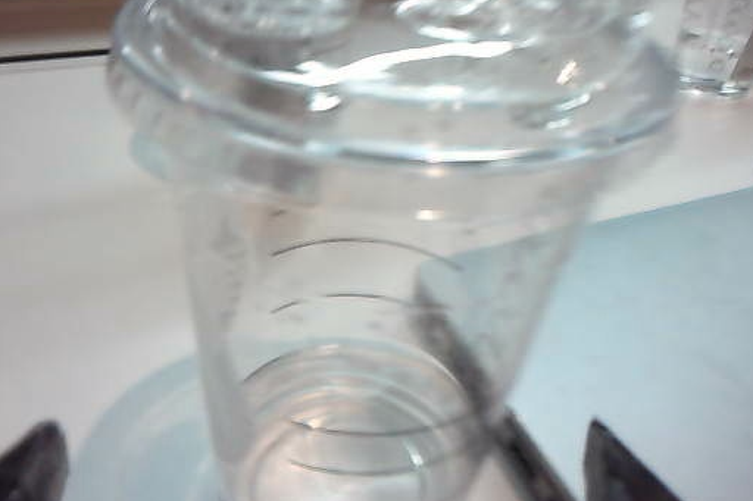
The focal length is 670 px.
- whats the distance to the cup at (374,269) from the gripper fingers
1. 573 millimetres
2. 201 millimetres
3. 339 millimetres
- 2. 201 millimetres
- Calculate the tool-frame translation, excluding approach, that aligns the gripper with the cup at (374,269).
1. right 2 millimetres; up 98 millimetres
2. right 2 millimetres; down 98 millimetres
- 2. right 2 millimetres; down 98 millimetres
